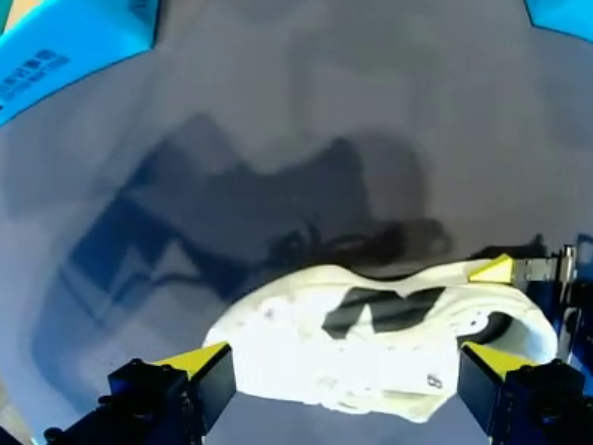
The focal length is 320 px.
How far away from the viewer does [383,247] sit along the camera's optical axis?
0.275 meters

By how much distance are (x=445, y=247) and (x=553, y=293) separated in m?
0.116

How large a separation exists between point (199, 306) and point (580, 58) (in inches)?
20.28

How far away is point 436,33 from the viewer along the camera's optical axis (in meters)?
0.241

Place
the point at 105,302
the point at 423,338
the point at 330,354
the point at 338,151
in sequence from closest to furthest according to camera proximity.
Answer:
1. the point at 423,338
2. the point at 330,354
3. the point at 338,151
4. the point at 105,302

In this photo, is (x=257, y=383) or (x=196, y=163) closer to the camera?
(x=257, y=383)

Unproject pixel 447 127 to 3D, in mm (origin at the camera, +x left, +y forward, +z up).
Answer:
(-134, 254, 88)

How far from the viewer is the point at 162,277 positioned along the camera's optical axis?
30.0 cm

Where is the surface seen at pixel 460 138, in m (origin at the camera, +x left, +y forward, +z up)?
(-0.148, 0.254, 0.079)

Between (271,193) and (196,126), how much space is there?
0.315ft

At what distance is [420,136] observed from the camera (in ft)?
0.846

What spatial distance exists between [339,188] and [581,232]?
0.286m

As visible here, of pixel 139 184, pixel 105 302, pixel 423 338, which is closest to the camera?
pixel 423 338

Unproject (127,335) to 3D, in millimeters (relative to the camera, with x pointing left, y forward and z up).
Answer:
(203, 316, -127)

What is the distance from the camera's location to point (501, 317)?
23.3 centimetres

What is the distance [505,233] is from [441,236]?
0.072m

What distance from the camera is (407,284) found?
0.261 meters

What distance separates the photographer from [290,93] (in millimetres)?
264

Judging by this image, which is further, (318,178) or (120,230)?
(120,230)

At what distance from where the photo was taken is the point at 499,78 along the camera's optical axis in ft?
0.787

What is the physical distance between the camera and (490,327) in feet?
0.773

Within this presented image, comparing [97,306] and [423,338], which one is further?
[97,306]

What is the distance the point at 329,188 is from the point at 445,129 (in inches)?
4.73
